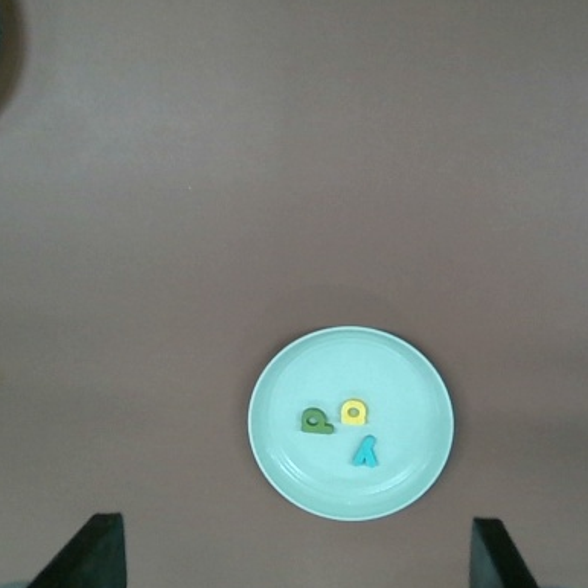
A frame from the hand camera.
How far are the tips of the gripper jaws from the green plate at (418, 405)?
Roughly 42.9 centimeters.
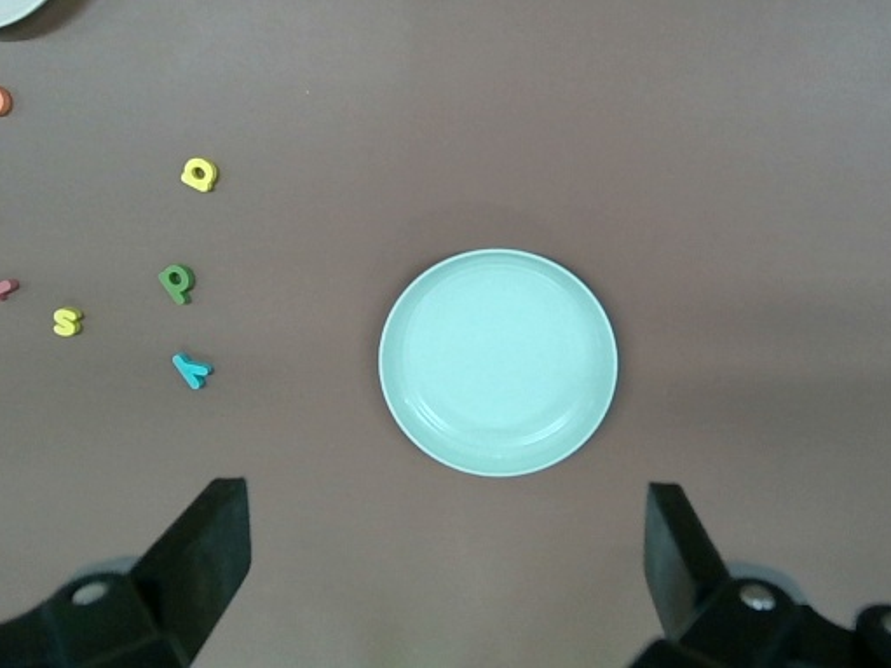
How far are the tips of the gripper jaws from the green plate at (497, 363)?
Roughly 42.2 centimeters.
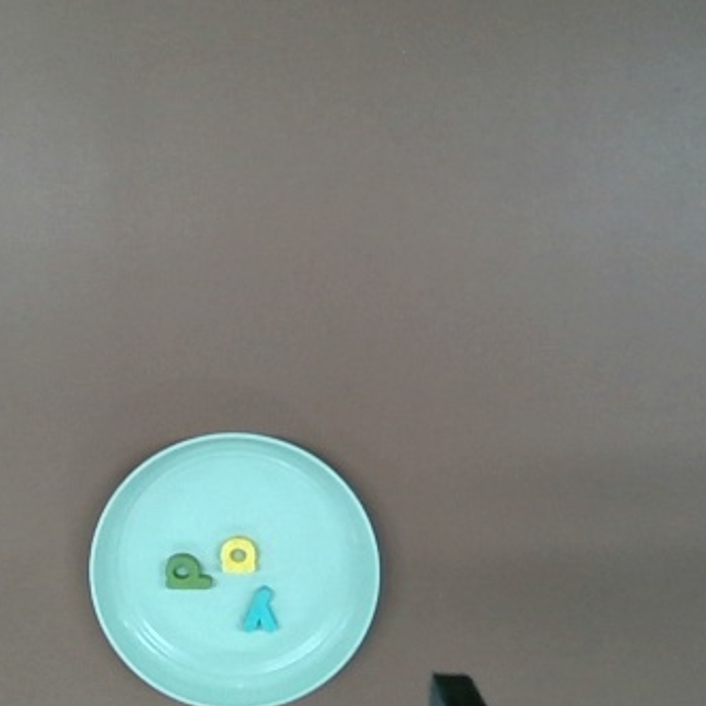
How far are the tips of the gripper jaws from the mint-green plate at (140, 624)?
Roughly 43.9 centimeters.
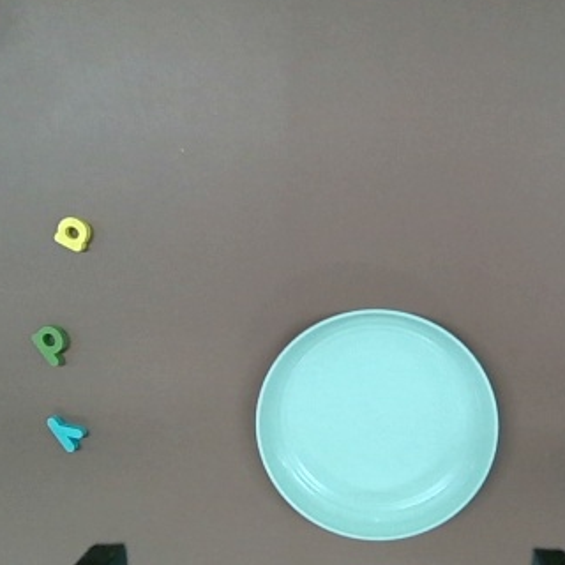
How far are the tips of the gripper jaws from the green plate at (376, 424)?
Roughly 42.0 centimeters.
